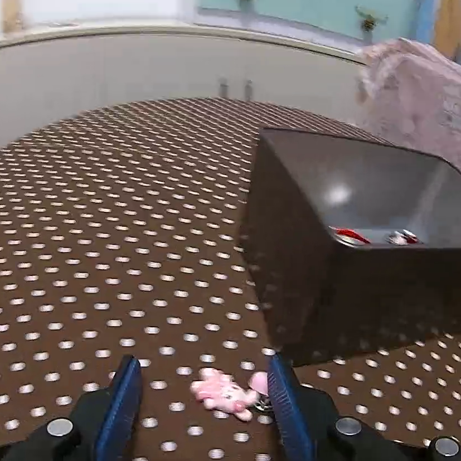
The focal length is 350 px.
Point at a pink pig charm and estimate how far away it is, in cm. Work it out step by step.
Position in the image: (216, 390)
Endpoints: (192, 382), (253, 403)
Size in pixels = √((253 − 192)² + (403 − 382)²) = 65 px
True size ≈ 2.5 cm
Depth = focal length × true size ÷ size in pixels = 350 × 2.5 ÷ 65 = 13.5 cm
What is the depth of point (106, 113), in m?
0.33
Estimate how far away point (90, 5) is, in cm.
91.6
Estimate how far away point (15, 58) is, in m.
0.65
